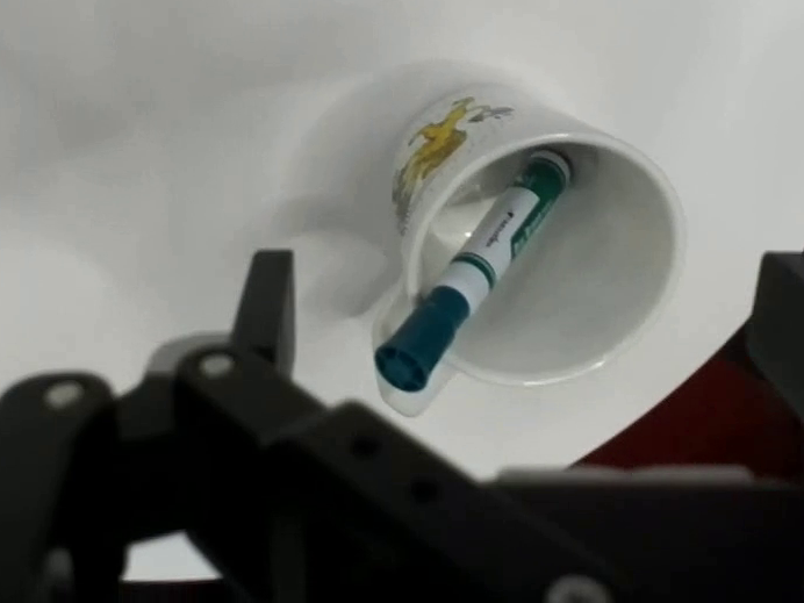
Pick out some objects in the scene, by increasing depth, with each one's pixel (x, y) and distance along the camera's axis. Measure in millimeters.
- green marker: [407, 359], 252 mm
- white mug: [605, 260], 318 mm

